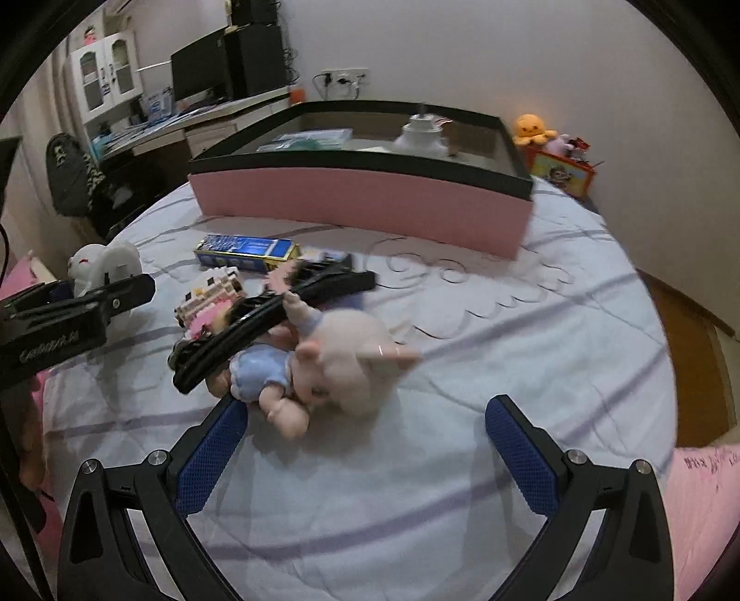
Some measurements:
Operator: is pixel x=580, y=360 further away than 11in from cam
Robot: No
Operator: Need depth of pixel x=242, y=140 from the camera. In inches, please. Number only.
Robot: 9.4
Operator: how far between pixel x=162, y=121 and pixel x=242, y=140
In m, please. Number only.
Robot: 1.963
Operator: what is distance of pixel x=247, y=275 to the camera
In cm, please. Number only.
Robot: 16.8
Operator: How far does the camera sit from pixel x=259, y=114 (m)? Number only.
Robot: 0.898
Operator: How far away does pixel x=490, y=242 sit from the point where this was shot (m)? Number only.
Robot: 0.167
